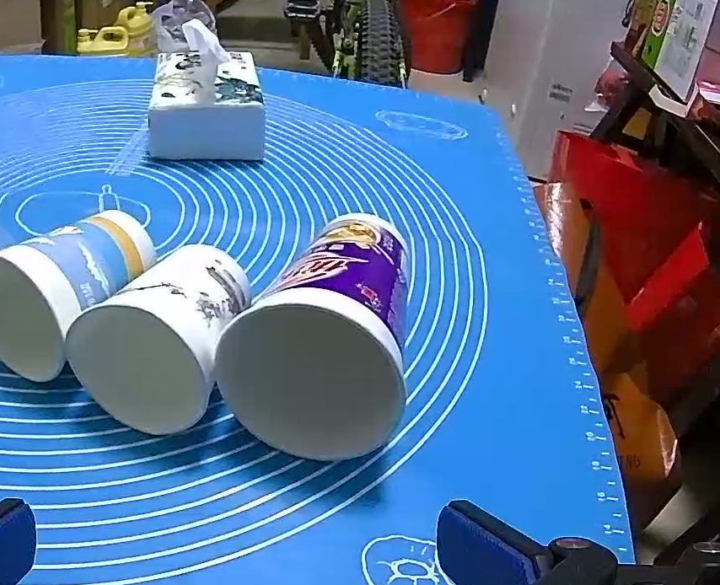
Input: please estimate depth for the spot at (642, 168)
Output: 104.6cm
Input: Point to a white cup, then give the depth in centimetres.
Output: (157, 342), 24.9cm
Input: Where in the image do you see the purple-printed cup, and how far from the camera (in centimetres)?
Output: (319, 351), 25.0cm
